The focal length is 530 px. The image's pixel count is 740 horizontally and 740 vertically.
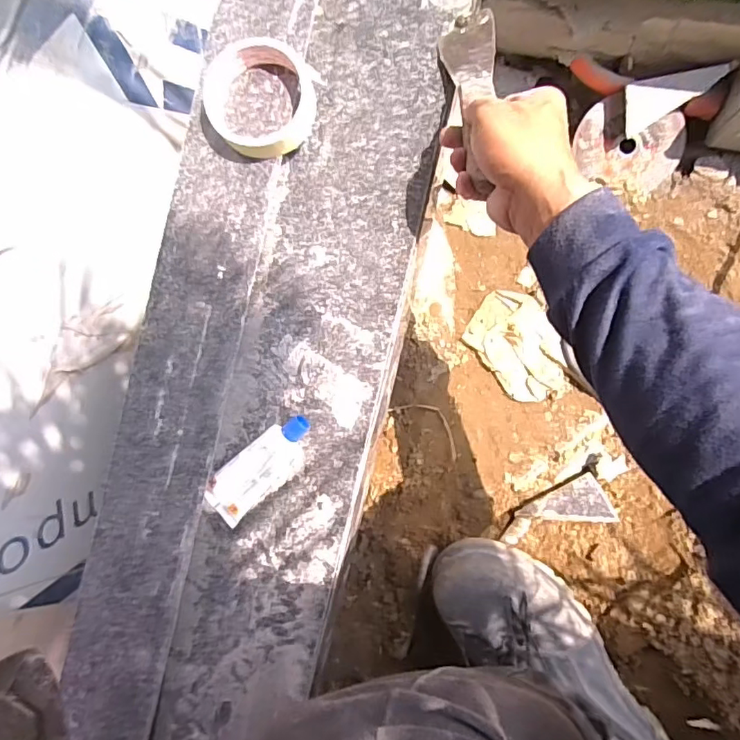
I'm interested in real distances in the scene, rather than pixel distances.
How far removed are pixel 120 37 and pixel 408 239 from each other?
44.5 cm

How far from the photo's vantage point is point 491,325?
22.90 inches

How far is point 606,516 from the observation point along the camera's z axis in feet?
1.749

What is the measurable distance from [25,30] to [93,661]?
0.572m

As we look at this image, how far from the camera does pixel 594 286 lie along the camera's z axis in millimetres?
300

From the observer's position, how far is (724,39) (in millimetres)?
460

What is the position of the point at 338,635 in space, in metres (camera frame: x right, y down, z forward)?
(-0.034, 0.287, 0.571)

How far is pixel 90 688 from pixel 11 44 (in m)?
0.575

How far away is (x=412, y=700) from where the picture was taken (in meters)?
0.221

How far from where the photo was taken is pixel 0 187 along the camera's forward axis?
504mm

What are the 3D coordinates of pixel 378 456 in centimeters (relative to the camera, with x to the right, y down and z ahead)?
(1.0, 9.2, 56.3)

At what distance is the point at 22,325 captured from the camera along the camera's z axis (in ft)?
1.818

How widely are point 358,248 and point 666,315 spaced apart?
24.8cm

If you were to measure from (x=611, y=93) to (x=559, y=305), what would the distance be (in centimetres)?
33.5

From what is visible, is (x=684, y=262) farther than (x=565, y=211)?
Yes

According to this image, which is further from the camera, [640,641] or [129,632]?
[640,641]

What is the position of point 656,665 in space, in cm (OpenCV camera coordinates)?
(26.1, 26.9, 48.0)

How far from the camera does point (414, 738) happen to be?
0.641 feet

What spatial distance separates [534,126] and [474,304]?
27.3 cm

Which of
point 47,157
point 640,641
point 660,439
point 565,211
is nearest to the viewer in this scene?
point 660,439

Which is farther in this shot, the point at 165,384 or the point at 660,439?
the point at 165,384

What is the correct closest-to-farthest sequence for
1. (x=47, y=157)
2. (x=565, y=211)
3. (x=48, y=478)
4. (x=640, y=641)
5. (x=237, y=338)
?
(x=565, y=211)
(x=237, y=338)
(x=640, y=641)
(x=47, y=157)
(x=48, y=478)

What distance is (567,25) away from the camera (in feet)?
1.599
